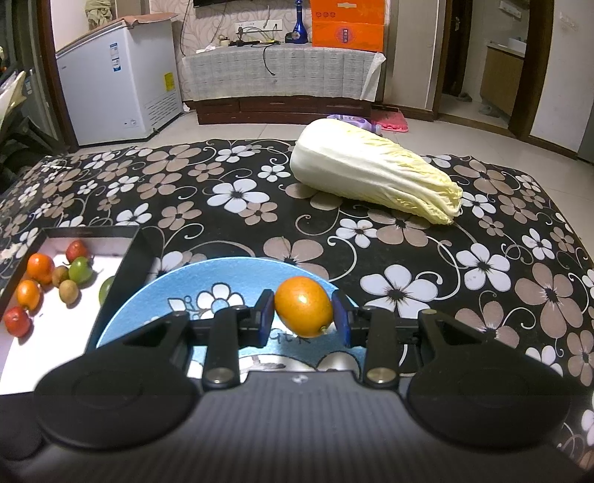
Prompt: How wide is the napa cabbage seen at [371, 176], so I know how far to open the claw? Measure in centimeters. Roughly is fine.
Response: 7

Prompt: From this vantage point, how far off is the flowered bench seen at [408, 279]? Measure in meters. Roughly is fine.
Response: 0.24

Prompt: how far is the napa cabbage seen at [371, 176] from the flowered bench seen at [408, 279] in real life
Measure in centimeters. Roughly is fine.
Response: 11

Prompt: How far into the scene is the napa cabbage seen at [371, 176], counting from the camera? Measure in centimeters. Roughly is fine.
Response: 28

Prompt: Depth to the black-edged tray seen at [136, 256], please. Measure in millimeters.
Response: 220

